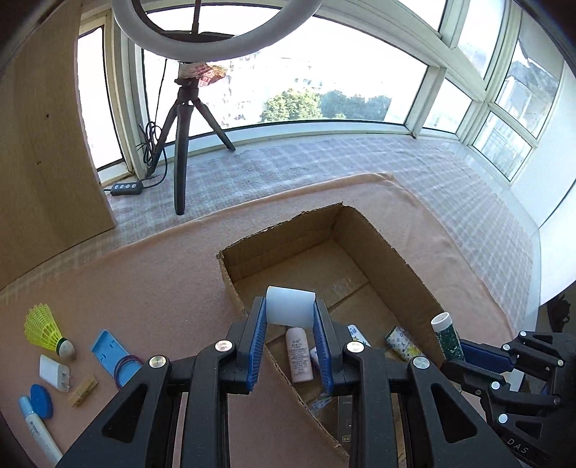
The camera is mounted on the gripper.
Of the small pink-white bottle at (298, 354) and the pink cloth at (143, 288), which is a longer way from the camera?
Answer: The pink cloth
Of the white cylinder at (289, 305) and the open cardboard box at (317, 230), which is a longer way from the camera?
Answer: The open cardboard box
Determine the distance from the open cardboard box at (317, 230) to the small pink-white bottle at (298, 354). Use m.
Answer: 0.151 m
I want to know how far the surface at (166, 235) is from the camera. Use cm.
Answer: 26.9 cm
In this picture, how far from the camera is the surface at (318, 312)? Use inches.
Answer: 4.1 in
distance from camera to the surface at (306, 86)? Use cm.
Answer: 42.9 cm
